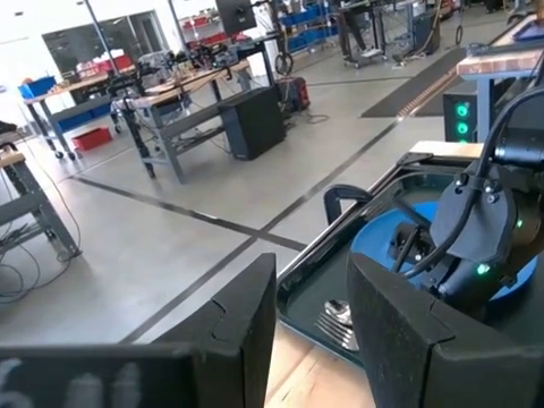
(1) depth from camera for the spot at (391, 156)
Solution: The spot at (391, 156) has a depth from the camera of 2.87 m.
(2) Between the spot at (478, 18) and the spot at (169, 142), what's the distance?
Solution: A string stretched from the spot at (478, 18) to the spot at (169, 142) would measure 5.56 m.
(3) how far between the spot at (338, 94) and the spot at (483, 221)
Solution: The actual distance between the spot at (338, 94) and the spot at (483, 221) is close to 4.92 m.
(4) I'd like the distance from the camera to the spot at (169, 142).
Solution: The spot at (169, 142) appears at a camera distance of 3.49 m.
